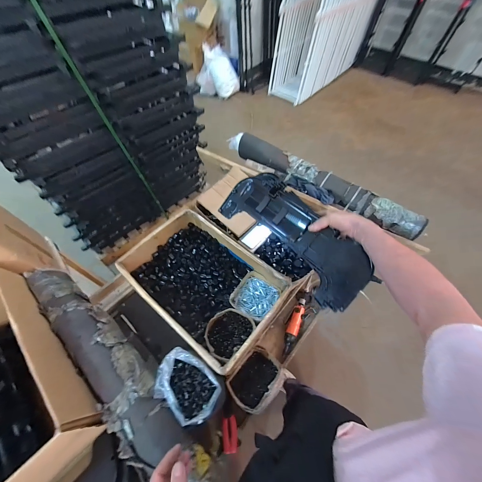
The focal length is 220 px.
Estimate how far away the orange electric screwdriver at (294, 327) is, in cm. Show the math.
Edges: (304, 297), (284, 356)
Physical span across the line of sight ≈ 23.7 cm
Span in the image = √((304 − 284)² + (356 − 297)²) = 62 px
Distance from the camera = focal length × physical span ÷ span in the image = 220 × 23.7 ÷ 62 = 84.1 cm
